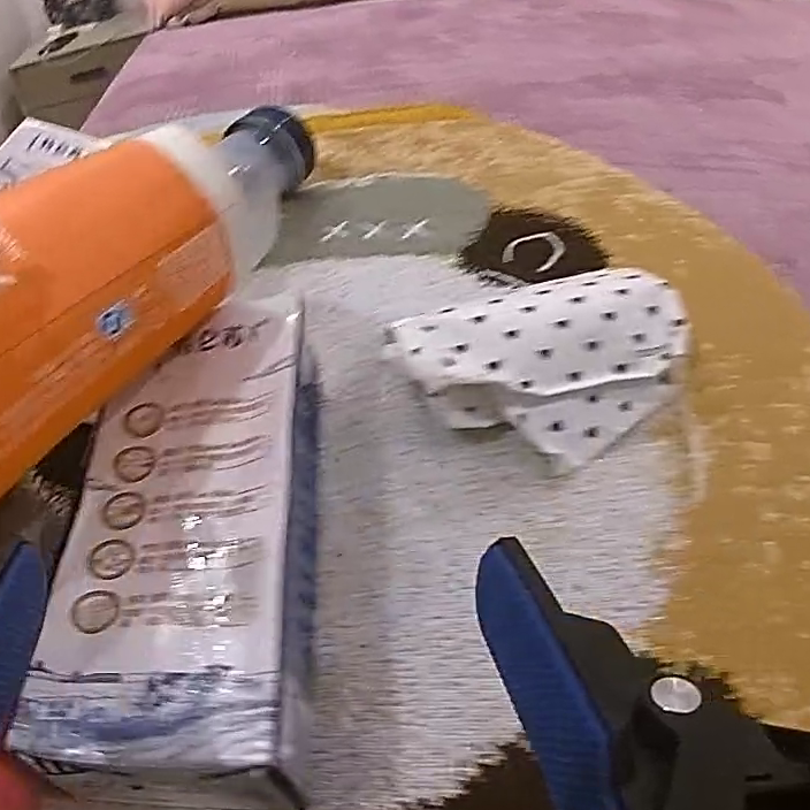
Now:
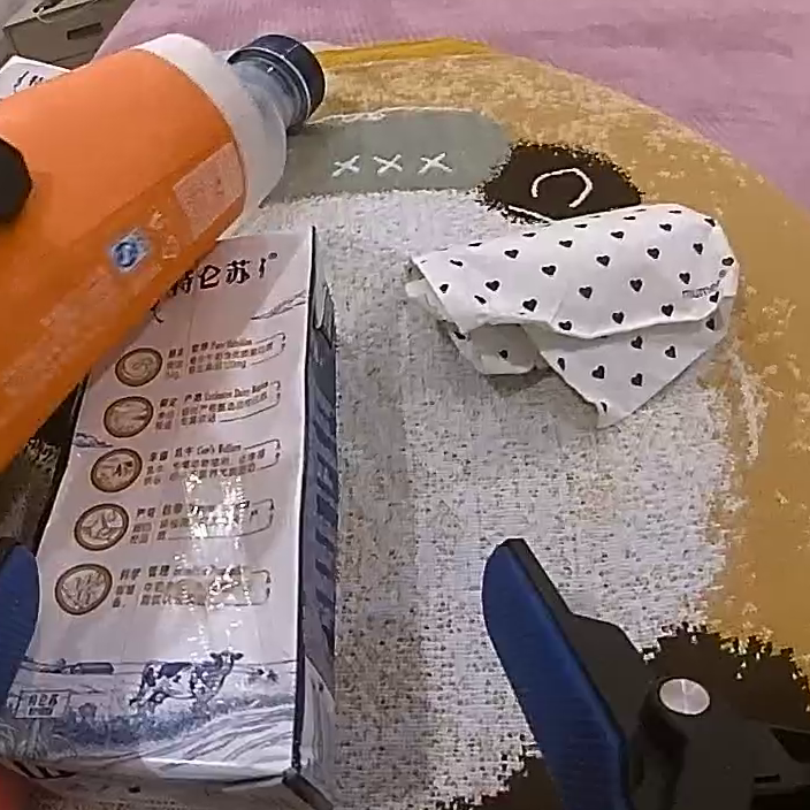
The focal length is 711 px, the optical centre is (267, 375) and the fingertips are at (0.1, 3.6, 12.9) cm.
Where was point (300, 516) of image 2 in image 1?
[284, 552]
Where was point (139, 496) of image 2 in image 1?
[144, 533]
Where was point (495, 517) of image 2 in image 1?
[458, 555]
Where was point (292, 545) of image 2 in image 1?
[277, 576]
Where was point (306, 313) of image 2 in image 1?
[292, 374]
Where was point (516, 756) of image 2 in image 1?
[474, 764]
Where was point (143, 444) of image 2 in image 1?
[147, 488]
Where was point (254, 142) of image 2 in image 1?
[239, 221]
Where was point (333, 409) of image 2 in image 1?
[316, 458]
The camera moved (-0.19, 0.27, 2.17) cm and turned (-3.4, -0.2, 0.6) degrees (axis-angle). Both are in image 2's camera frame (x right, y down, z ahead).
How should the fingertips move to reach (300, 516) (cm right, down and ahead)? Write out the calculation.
In image 1: (284, 552)
Lens distortion: too large to triangulate
Depth ≈ 12.3 cm
Right of the camera = (x - centre x) × depth / focal length = (300 - 267) × 12.3 / 711 = 0.6 cm
Down from the camera = (y - centre y) × depth / focal length = (516 - 375) × 12.3 / 711 = 2.4 cm
Offset = (right, down, depth) - fingertips = (0.6, 2.4, 12.3) - (0.1, 3.6, 12.9) = (0.5, -1.2, -0.6) cm
Between the fingers? maybe
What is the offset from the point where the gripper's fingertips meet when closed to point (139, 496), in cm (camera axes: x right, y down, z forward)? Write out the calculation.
In image 1: (144, 533)
Lens distortion: too large to triangulate
Depth ≈ 13.4 cm
Right of the camera = (x - centre x) × depth / focal length = (139 - 267) × 13.4 / 711 = -2.4 cm
Down from the camera = (y - centre y) × depth / focal length = (496 - 375) × 13.4 / 711 = 2.3 cm
Offset = (right, down, depth) - fingertips = (-2.4, 2.3, 13.4) - (0.1, 3.6, 12.9) = (-2.5, -1.3, 0.5) cm
Between the fingers? maybe
